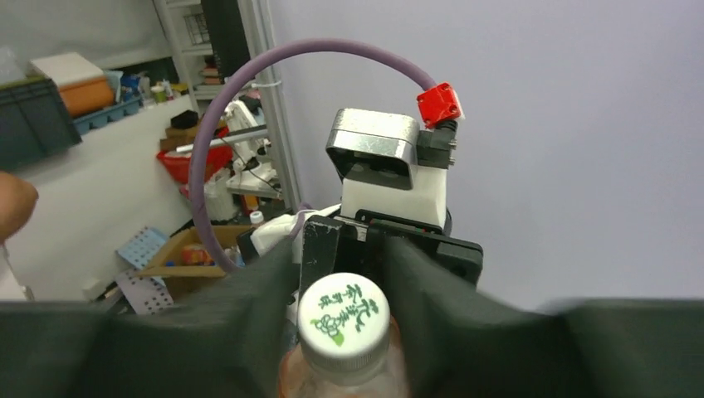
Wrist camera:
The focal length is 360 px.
<question>Between pixel 421,65 and pixel 87,275, how much farther out is the latter? Use cm.</question>
<answer>148.3 centimeters</answer>
<question>Could you check which is nearer to the camera, pixel 518,43 or pixel 255,376?</question>
<answer>pixel 255,376</answer>
<question>Work out how far pixel 89,257 is from the camera's viewpoint. Use cm.</question>
<answer>201.5 centimeters</answer>
